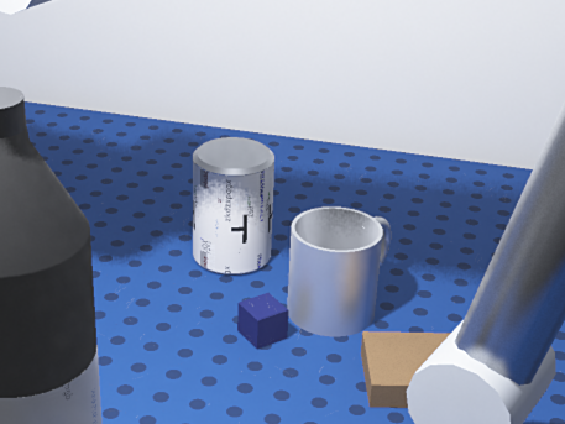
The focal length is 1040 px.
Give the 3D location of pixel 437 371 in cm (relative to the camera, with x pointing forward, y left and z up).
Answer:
(64.5, -9.5, -9.9)

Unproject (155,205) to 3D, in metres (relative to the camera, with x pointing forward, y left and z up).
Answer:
(1.070, 0.132, 0.006)

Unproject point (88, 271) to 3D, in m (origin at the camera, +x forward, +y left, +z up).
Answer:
(0.558, 0.105, -0.032)

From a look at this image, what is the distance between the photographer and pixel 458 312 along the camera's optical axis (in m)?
0.92

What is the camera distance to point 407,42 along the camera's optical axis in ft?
3.84

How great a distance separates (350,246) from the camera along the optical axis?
3.013 ft

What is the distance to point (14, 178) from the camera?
517 millimetres

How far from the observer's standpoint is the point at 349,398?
80.9cm

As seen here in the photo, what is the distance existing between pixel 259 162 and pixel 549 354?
337mm

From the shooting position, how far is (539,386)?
0.67 metres

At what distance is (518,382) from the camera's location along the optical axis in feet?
2.10

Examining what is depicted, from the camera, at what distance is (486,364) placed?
636 millimetres

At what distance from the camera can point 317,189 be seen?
1.12 meters
